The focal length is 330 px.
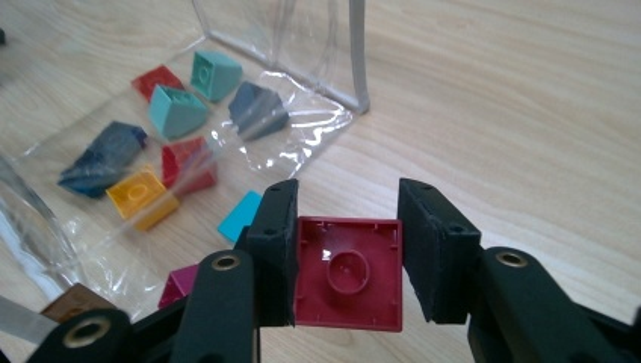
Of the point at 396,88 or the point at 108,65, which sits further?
the point at 108,65

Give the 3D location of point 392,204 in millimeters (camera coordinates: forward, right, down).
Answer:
(224, 49, 16)

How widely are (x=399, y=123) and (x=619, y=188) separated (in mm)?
151

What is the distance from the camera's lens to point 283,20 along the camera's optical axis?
34.6cm

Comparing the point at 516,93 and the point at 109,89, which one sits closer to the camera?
the point at 516,93

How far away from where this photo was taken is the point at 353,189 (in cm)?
23.3

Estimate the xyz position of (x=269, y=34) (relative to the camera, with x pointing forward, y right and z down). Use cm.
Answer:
(33.6, -5.1, -15.1)

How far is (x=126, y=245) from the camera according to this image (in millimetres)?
224

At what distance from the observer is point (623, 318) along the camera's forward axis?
0.18 m

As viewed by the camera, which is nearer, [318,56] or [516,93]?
[516,93]

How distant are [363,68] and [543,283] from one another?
0.20 meters

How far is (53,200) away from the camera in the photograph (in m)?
0.25

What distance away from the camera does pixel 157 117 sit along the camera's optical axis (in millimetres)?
257

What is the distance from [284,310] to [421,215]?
4.1cm

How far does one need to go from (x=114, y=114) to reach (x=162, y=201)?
0.425 ft

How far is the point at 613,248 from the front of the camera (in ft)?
0.65

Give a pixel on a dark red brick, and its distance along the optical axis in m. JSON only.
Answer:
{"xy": [348, 274], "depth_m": 0.092}

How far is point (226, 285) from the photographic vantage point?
0.06 meters
